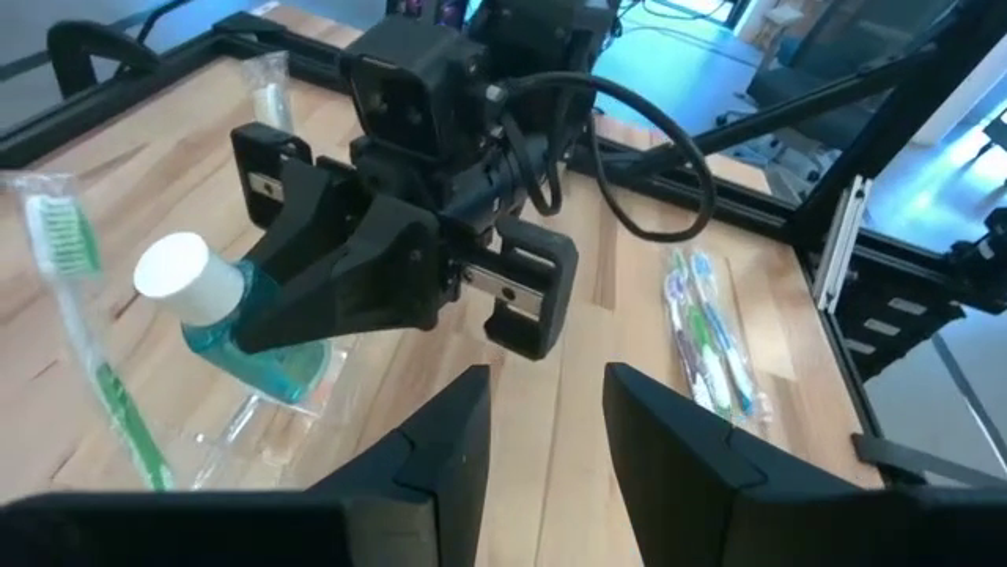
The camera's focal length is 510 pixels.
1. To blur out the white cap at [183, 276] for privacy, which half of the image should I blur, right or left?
left
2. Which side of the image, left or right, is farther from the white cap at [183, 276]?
right
